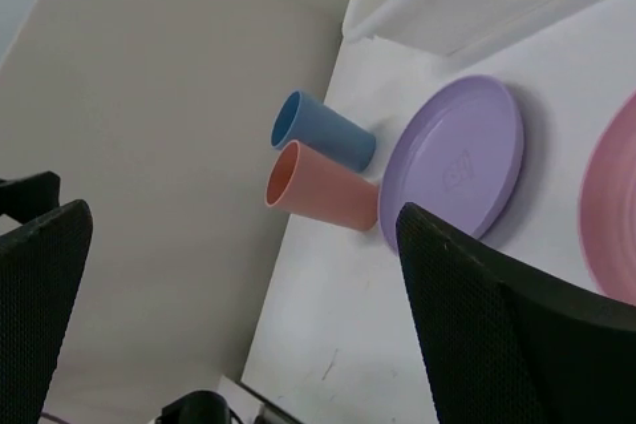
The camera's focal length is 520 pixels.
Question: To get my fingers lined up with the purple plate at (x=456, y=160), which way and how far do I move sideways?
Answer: Just about 7.9 inches right.

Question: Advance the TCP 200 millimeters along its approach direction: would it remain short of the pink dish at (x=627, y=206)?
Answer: No

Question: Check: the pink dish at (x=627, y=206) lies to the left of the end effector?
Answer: No

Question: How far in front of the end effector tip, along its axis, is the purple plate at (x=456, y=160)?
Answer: About 9.9 inches along the axis.

